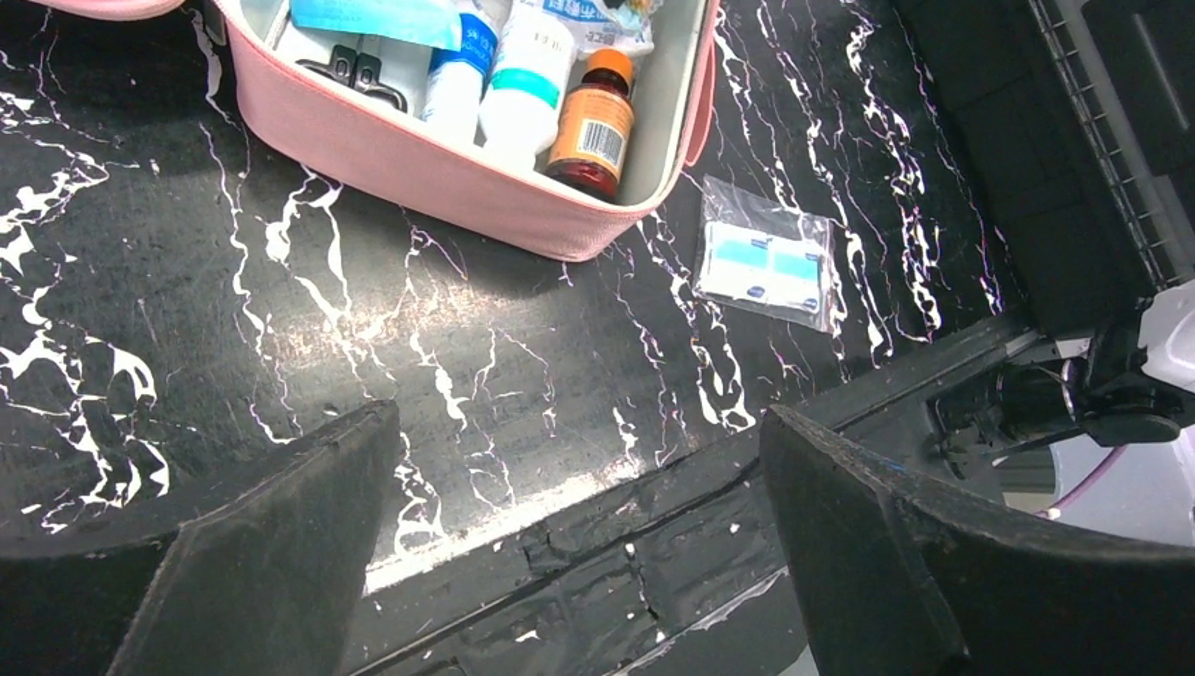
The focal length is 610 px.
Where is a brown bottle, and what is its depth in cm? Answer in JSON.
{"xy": [586, 155], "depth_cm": 33.9}
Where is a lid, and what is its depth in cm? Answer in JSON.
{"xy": [608, 59], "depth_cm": 37.1}
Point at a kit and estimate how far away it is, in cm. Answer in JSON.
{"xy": [330, 85], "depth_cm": 25.6}
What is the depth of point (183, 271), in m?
0.29
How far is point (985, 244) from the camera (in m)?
0.58
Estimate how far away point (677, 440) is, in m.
0.39
